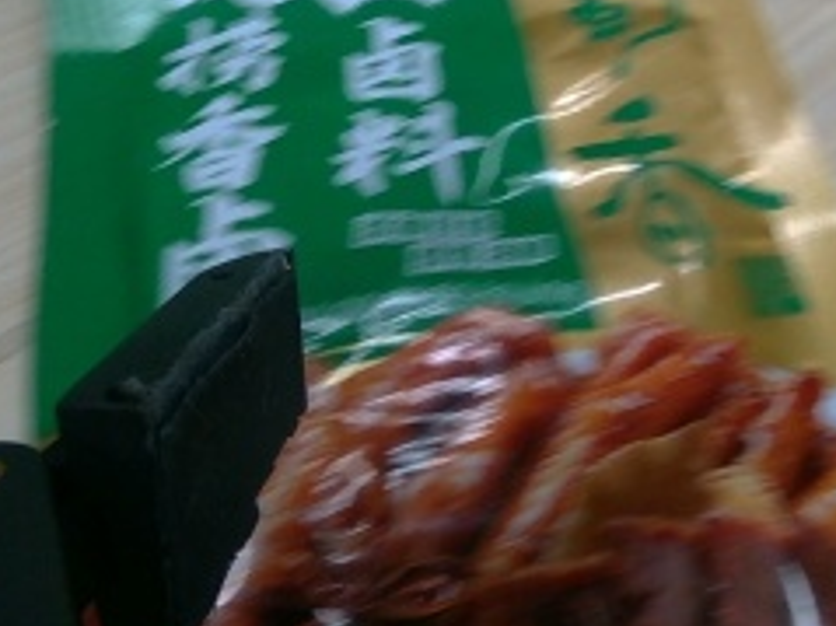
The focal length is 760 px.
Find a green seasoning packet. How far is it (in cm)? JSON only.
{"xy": [418, 71], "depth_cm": 16.9}
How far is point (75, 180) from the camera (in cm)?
15.4
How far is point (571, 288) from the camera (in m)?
0.143
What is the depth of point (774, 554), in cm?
12.3
